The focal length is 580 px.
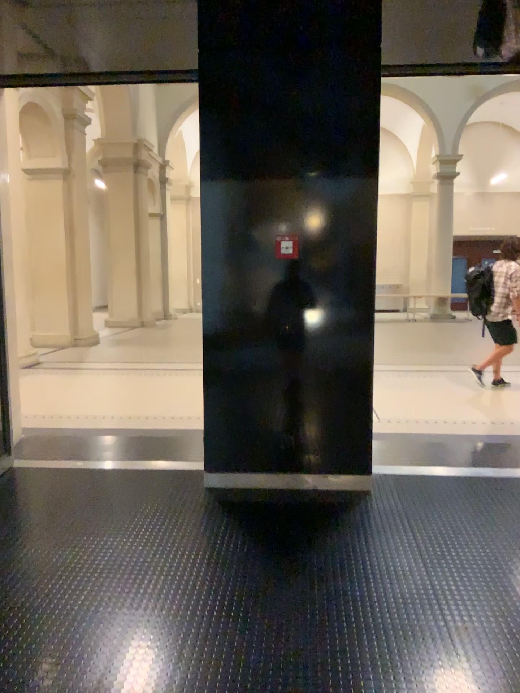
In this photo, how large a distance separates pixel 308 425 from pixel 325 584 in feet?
3.57

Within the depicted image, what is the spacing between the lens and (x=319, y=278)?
11.1 feet

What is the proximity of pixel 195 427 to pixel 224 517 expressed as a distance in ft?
5.10

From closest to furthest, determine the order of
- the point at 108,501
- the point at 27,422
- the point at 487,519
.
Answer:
the point at 487,519 → the point at 108,501 → the point at 27,422

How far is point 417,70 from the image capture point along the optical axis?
11.7 ft

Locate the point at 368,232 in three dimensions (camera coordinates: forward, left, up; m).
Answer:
(3.35, -0.62, 0.65)

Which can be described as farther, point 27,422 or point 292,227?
point 27,422

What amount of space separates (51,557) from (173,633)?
0.86 m

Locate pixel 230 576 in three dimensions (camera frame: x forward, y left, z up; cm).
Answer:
(261, 14, -105)

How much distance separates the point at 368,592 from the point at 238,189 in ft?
7.29

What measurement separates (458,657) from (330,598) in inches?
21.7

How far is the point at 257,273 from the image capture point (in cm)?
339

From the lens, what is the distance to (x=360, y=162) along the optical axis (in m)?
3.28

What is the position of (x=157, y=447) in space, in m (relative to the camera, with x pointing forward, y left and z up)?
(4.56, 0.82, -0.80)

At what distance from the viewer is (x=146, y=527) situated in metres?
3.06

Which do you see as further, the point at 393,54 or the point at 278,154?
the point at 393,54

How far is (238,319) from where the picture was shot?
342cm

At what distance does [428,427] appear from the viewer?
15.4 ft

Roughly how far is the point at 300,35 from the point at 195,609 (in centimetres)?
298

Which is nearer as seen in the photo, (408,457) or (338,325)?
(338,325)

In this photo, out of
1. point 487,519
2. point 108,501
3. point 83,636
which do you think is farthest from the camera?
point 108,501

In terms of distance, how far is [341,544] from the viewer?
291 cm

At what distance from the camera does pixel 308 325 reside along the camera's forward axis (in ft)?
11.2
